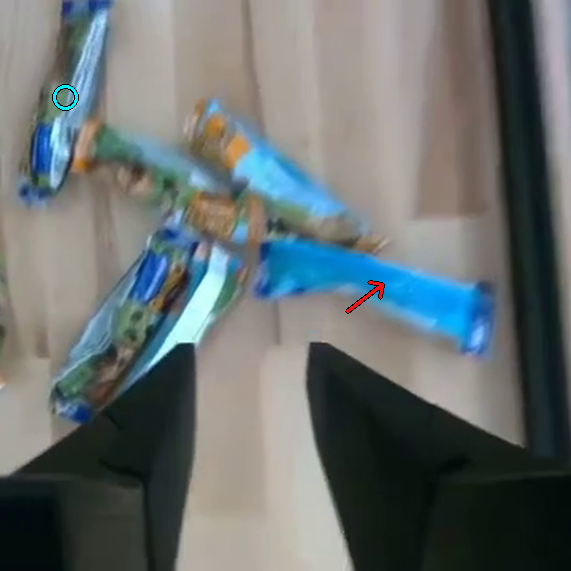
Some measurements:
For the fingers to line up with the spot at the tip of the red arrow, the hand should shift 0.08 metres right.
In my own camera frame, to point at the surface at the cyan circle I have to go up.
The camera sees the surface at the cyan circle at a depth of 0.31 metres.
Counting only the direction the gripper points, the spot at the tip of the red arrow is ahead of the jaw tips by 0.16 metres.
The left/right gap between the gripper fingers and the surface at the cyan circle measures 0.10 metres left.
